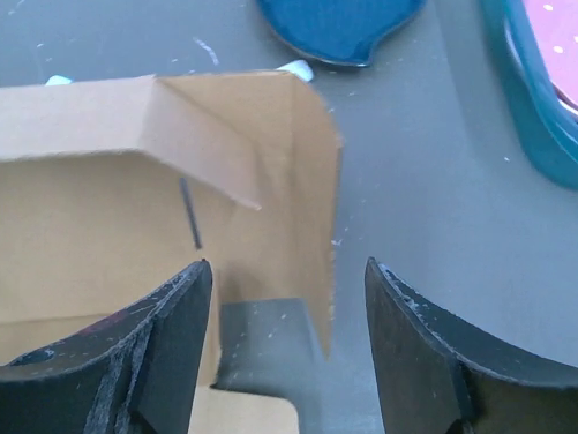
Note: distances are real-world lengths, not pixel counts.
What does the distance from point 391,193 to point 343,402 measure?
16.6 centimetres

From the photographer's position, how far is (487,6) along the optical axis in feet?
1.48

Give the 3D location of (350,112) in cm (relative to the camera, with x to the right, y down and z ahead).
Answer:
(5.5, -9.3, 40.2)

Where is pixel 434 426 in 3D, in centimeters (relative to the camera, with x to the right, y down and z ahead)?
(2.5, 3.5, 7.6)

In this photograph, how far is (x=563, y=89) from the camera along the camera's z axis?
1.236 ft

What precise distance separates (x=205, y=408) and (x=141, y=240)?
12.3 cm

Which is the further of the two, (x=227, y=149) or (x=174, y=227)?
(x=174, y=227)

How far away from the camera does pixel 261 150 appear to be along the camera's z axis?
0.23 metres

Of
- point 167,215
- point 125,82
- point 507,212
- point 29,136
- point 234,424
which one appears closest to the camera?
point 29,136

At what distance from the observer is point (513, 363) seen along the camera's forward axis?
0.232ft

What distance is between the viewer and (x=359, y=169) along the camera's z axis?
0.38 m

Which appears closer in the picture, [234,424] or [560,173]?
[234,424]

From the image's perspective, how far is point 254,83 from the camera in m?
0.20

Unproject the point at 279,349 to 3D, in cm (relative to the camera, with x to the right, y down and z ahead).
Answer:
(-0.7, 9.4, 32.5)

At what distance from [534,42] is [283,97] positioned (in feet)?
0.76

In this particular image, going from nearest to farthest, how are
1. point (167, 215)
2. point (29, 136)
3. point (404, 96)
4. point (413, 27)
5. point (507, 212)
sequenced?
point (29, 136) < point (167, 215) < point (507, 212) < point (404, 96) < point (413, 27)

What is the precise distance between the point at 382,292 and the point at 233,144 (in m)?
0.12

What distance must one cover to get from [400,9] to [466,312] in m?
0.28

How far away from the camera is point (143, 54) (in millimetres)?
424

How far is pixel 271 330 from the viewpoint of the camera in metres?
0.33

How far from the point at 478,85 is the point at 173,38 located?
0.29m

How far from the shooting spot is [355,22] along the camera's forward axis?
42.2 cm

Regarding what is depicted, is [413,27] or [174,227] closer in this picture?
[174,227]
